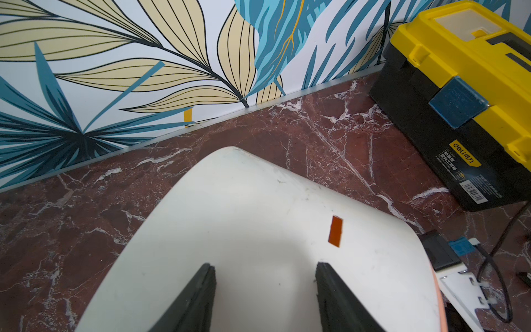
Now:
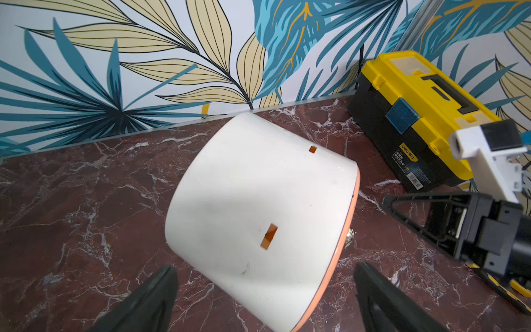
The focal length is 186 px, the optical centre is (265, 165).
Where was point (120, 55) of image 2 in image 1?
[51, 64]
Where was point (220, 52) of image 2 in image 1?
[192, 41]
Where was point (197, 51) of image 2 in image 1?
[158, 44]
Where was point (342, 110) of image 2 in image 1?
[362, 95]
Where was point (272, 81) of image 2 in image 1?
[269, 69]
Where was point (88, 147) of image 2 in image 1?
[51, 182]
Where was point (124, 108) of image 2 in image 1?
[84, 129]
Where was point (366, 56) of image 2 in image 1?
[393, 18]
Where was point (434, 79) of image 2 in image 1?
[507, 41]
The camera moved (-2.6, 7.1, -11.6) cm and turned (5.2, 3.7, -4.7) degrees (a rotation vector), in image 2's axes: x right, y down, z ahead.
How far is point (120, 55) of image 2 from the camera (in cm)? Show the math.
Same point in image 1: (51, 64)
Lens distortion: small, but non-square pixels can throw off triangulation
Depth ≈ 38.6 cm
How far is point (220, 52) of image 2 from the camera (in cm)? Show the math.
Same point in image 1: (192, 41)
Lens distortion: small, but non-square pixels can throw off triangulation
Depth ≈ 45.7 cm
